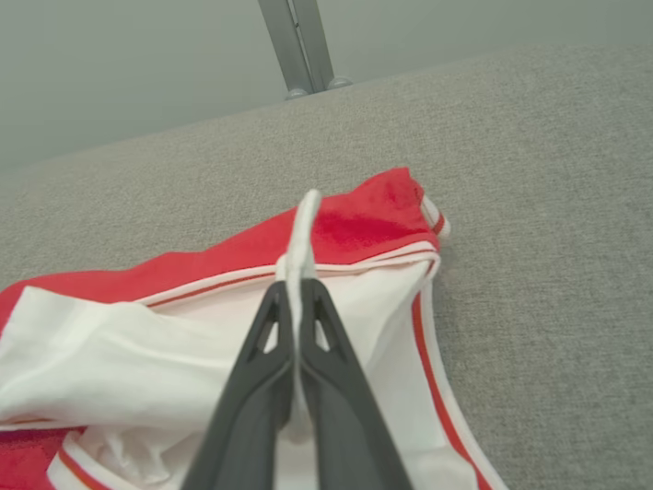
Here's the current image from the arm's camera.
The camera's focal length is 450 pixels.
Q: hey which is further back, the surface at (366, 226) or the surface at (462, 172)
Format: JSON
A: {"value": "surface at (462, 172)"}
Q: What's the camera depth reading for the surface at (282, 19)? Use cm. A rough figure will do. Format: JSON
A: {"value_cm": 61}
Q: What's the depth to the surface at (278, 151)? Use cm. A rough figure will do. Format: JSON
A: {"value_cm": 30}
